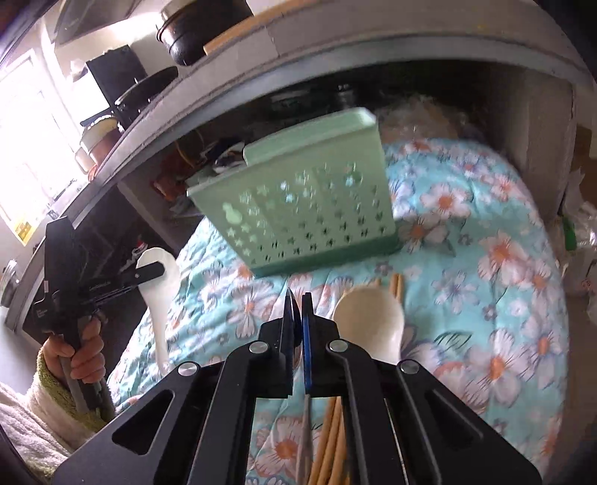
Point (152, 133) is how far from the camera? Along the camera's viewing axis, point (152, 133) is 44.6 centimetres out.
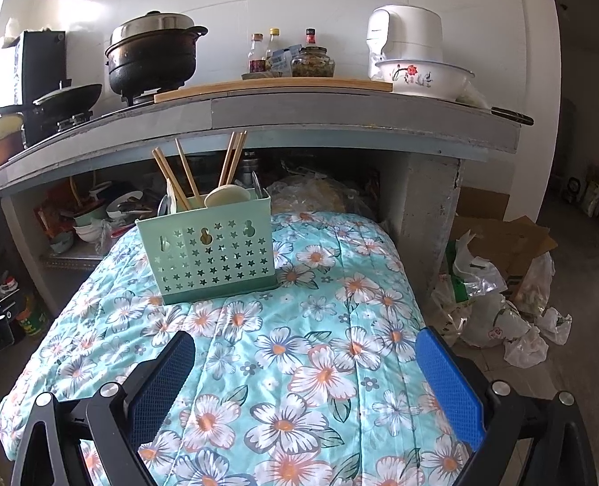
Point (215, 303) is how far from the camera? Along the camera's viewing axis, point (215, 303) is 38.2 centimetres out.
